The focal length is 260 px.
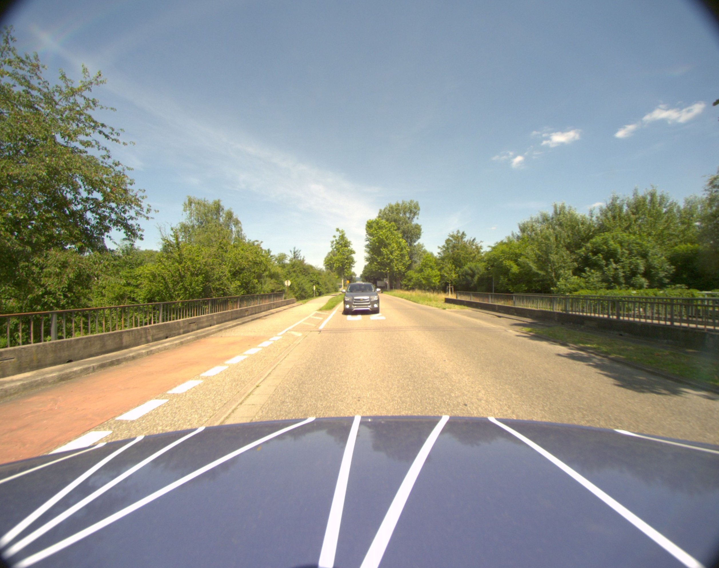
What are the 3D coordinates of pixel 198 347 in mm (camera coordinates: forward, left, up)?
(6955, 4321, -1721)

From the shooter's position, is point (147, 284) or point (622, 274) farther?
point (622, 274)

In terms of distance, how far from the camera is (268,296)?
17413 mm

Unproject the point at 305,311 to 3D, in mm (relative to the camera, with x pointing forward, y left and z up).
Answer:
(16372, 3396, -1730)

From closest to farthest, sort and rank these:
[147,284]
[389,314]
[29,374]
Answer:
[29,374]
[389,314]
[147,284]

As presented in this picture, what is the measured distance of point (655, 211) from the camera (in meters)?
22.8

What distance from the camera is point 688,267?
20.7 meters

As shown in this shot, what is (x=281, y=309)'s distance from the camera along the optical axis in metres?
16.5

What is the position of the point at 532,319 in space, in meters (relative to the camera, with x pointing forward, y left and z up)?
(10.45, -6.95, -1.44)

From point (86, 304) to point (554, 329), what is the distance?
15.4 metres

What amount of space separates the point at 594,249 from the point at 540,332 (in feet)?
65.6

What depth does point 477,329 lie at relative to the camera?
928cm

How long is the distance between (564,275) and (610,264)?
3163 mm

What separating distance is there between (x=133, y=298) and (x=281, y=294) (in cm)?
921

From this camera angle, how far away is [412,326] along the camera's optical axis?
31.9 feet

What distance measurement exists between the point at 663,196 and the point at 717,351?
28.2m

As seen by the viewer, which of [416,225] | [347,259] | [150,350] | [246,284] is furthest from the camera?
[416,225]

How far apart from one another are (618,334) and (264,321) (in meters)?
12.4

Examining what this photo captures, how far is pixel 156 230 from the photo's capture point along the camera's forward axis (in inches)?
626

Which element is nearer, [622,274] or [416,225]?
[622,274]

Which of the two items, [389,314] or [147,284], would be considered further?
[147,284]

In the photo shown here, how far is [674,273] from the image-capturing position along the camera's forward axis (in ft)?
69.3

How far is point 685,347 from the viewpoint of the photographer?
220 inches
